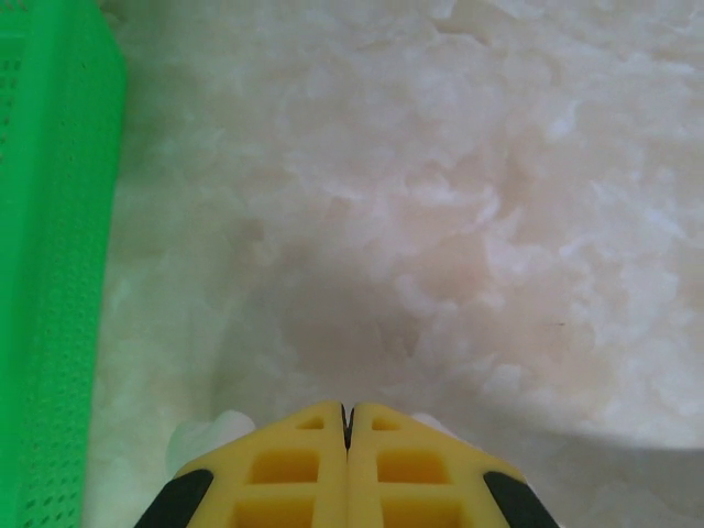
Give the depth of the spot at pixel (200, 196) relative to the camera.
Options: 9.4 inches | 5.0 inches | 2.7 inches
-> 9.4 inches
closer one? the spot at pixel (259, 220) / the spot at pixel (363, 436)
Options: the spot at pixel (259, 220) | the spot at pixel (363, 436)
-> the spot at pixel (363, 436)
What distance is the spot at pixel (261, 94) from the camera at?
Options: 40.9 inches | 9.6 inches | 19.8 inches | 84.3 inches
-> 9.6 inches
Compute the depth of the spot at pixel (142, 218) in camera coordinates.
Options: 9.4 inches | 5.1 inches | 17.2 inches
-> 9.4 inches
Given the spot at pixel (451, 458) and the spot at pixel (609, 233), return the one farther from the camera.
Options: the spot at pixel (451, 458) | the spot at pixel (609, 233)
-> the spot at pixel (609, 233)
